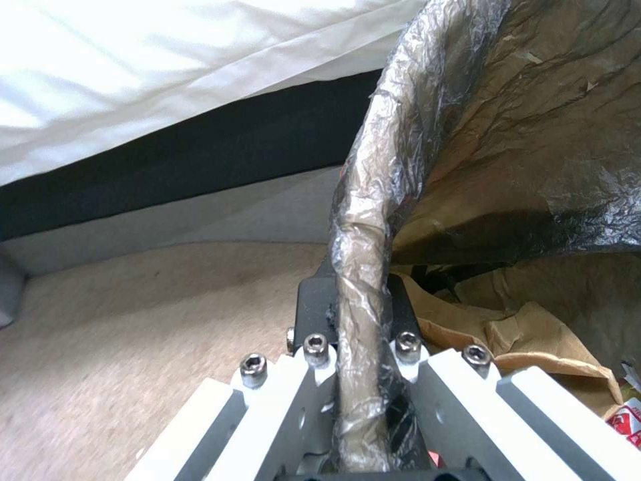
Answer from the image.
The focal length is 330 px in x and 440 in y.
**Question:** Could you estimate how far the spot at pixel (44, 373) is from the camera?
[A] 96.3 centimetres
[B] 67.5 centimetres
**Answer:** [B]

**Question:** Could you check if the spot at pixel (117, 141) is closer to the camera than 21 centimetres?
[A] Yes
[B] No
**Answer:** [B]

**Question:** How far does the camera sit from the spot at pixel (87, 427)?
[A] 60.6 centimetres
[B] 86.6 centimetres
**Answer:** [A]

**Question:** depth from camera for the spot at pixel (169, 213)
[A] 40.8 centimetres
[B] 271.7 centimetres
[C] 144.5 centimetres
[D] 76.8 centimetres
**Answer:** [D]

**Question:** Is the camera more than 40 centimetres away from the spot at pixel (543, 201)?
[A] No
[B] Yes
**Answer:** [A]

